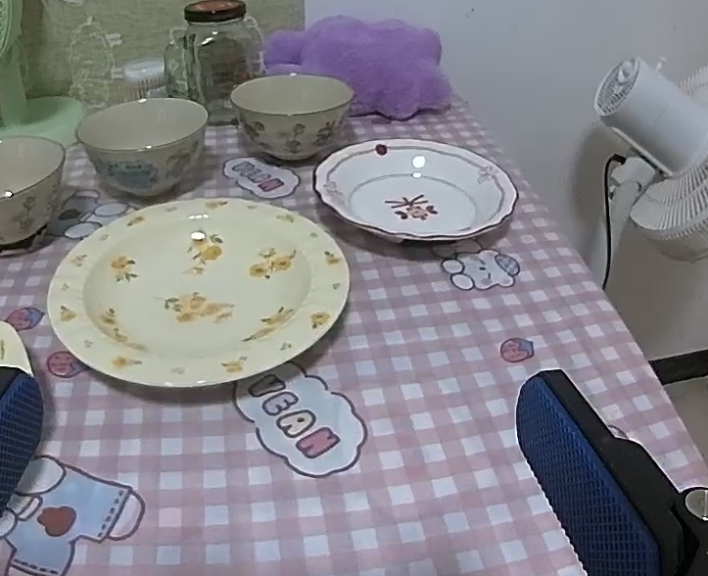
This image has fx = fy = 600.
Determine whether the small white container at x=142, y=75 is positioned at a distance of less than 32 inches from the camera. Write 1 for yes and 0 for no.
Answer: 1
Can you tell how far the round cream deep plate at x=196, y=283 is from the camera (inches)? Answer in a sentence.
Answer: Relative to the camera, the round cream deep plate at x=196, y=283 sits at a depth of 17.1 inches.
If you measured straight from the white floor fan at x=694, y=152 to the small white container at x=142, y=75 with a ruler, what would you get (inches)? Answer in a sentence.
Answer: The white floor fan at x=694, y=152 and the small white container at x=142, y=75 are 27.2 inches apart.
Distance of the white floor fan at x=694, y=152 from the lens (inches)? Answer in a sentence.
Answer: The white floor fan at x=694, y=152 appears at a camera distance of 26.5 inches.
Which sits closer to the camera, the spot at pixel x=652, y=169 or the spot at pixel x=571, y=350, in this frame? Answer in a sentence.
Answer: Between the spot at pixel x=652, y=169 and the spot at pixel x=571, y=350, the one that comes first in depth is the spot at pixel x=571, y=350.
